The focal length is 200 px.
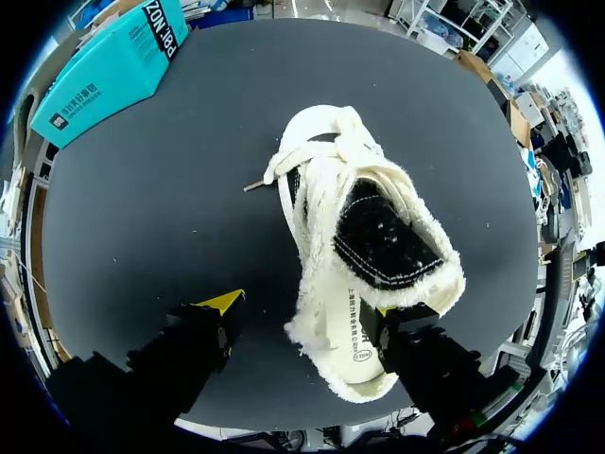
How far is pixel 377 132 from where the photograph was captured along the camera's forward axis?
0.674 ft

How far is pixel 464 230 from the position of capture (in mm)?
197

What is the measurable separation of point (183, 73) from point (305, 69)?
19.3 centimetres

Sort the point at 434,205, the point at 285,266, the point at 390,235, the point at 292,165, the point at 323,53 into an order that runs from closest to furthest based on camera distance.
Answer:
the point at 390,235
the point at 292,165
the point at 285,266
the point at 434,205
the point at 323,53

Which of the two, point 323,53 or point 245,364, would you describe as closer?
point 245,364

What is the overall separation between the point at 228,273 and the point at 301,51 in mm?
321

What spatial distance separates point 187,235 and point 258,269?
78 mm

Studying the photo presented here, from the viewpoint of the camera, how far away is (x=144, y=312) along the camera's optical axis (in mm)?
149

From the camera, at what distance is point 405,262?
0.231 ft

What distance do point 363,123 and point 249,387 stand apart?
1.044ft

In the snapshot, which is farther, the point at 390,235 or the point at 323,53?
the point at 323,53

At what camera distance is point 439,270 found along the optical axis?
63 millimetres

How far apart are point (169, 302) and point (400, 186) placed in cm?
22.2

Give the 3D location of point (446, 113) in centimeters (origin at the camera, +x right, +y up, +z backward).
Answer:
(23.5, 18.0, -23.1)

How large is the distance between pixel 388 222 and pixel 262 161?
140 millimetres

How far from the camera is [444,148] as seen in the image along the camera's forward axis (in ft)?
0.705

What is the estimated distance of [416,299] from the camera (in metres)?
0.060

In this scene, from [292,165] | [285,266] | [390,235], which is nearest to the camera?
[390,235]

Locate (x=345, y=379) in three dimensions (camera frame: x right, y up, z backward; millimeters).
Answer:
(36, -141, -134)

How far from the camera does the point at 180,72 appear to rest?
204mm

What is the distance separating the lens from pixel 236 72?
0.207m

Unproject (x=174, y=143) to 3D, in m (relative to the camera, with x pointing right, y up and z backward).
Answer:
(-0.151, 0.091, -0.183)
